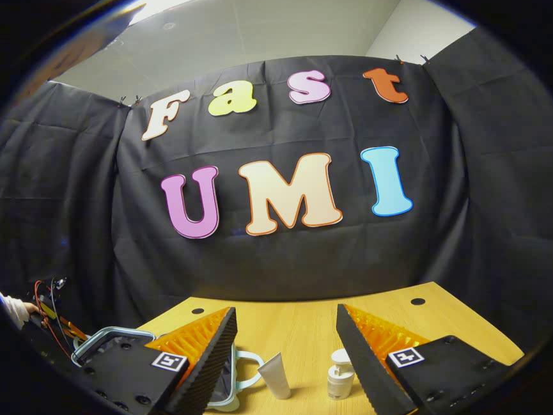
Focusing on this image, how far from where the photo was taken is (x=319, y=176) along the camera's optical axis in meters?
0.788

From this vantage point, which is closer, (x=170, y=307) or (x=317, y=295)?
(x=317, y=295)

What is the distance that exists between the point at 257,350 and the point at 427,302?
2.070 ft

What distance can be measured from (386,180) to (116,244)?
1449mm

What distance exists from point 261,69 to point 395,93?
29.83 inches

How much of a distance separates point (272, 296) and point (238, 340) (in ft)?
0.998

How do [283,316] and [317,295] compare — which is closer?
[283,316]

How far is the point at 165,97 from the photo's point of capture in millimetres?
1019

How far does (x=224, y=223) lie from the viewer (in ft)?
2.701

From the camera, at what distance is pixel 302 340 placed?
0.497 metres

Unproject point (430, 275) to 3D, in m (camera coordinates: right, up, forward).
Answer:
(0.706, -0.343, 0.695)

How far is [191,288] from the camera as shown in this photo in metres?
0.874

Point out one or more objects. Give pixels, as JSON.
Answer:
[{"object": "white tube", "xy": [277, 384]}, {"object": "white pump bottle", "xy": [339, 380]}]

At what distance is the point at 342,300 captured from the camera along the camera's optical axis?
729mm

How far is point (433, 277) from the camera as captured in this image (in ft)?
2.267

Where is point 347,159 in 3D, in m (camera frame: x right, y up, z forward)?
(0.291, 0.229, 0.794)

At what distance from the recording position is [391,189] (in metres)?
0.730

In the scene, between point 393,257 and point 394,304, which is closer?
point 394,304
